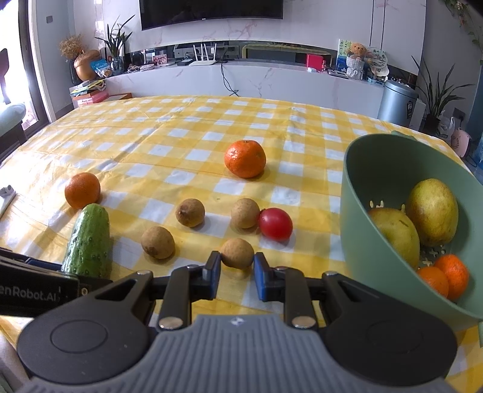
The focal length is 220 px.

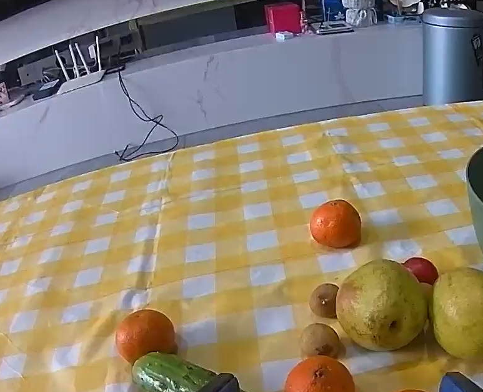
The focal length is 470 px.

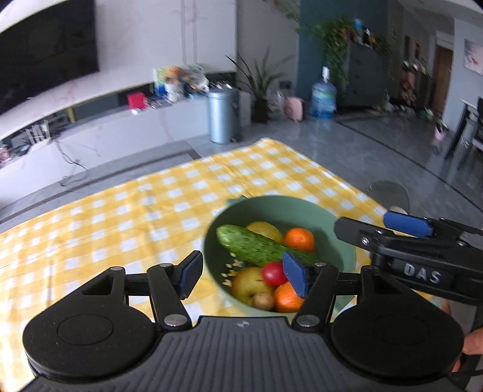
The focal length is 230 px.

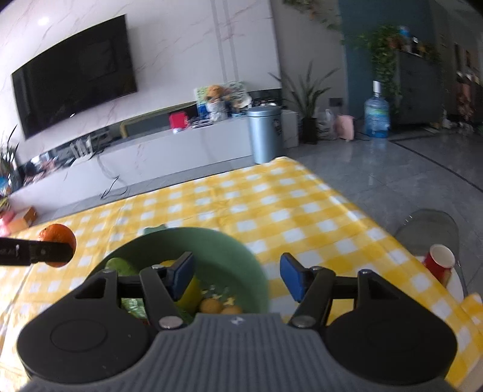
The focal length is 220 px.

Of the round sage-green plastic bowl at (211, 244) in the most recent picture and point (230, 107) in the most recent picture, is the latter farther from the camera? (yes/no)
yes
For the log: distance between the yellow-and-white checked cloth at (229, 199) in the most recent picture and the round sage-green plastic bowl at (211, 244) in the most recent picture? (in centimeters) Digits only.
21.4
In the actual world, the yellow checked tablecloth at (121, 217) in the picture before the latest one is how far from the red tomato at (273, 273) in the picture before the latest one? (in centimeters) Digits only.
34.1
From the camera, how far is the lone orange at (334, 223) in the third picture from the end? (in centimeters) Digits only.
40.5
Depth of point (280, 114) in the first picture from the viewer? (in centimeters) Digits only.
40.3
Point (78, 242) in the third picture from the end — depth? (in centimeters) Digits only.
52.7
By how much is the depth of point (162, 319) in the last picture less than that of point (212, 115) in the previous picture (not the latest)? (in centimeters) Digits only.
149.8
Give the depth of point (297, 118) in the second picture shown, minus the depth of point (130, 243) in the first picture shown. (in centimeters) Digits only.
162.9
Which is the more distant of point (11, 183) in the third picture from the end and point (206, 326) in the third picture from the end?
point (11, 183) in the third picture from the end
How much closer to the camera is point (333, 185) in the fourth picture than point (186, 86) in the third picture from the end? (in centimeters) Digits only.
53.3
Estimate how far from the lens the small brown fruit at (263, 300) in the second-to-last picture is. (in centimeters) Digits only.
21.6
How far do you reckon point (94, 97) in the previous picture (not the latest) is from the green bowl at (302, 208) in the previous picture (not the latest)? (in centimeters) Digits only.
180.4
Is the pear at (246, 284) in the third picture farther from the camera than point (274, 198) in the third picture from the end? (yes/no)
no
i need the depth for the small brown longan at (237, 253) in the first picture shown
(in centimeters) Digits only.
13.9
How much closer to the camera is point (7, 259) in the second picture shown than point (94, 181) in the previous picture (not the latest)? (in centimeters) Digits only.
73.8
